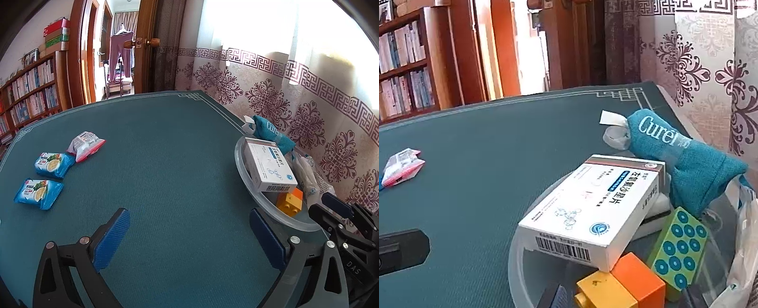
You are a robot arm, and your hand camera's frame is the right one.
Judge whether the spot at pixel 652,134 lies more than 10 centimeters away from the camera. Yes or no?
Yes.
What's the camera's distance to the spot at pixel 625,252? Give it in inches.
8 inches.
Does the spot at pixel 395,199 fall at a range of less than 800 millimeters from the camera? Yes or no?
Yes.
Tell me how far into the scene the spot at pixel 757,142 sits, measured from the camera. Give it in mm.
244 millimeters.
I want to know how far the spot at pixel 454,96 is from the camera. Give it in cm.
160 centimeters.
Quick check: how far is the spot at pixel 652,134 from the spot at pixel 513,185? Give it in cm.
16 centimeters.
